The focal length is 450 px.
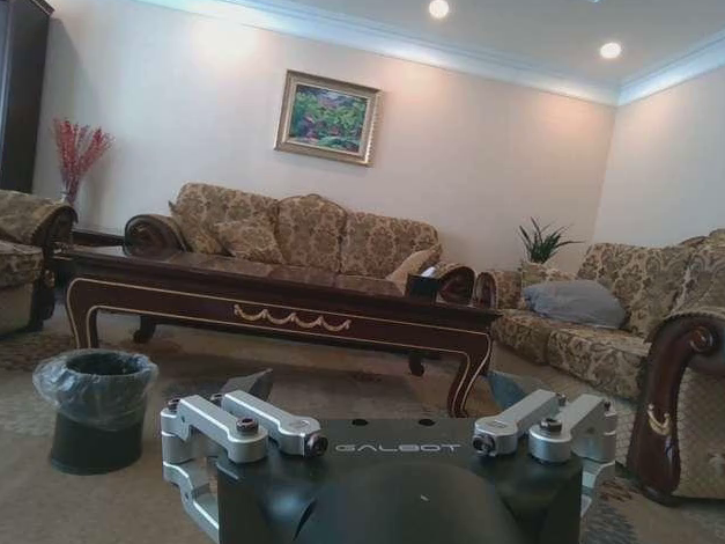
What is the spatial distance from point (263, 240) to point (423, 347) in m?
1.806

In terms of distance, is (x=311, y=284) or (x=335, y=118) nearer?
(x=311, y=284)

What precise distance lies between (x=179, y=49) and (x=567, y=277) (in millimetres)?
3342

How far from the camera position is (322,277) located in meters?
2.142

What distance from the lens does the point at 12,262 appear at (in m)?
1.861

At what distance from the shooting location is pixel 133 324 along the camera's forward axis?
261.0cm

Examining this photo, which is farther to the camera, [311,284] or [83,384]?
[311,284]

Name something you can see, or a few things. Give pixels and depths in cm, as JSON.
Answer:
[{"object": "bin", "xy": [96, 405], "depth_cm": 113.8}]

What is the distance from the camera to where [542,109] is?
4055 mm

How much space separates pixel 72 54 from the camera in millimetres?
3471

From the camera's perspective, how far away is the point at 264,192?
3.758m

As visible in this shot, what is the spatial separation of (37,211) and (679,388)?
9.145 feet

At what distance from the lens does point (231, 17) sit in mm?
3619

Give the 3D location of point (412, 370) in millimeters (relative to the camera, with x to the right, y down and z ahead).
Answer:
(289, 577, 2639)

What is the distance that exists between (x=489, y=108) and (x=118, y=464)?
12.578 feet

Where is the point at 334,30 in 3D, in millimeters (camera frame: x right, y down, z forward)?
(-230, -1993, 3743)

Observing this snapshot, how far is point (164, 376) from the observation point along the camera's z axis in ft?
6.336

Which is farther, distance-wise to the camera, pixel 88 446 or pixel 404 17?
pixel 404 17
